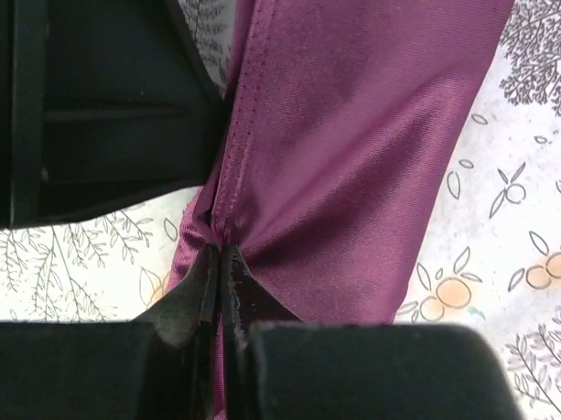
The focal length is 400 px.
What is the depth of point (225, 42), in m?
0.14
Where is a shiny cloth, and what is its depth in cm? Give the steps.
Position in the image: (362, 56)
Edge pixels: (234, 107), (448, 159)
Apparent size = sqrt((448 - 234)^2 + (159 - 107)^2) = 220 px
Real size: about 7.6 cm
Depth = focal length * real size / apparent size = 400 * 7.6 / 220 = 13.8 cm
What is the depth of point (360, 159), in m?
0.14
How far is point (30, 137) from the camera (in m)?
0.07
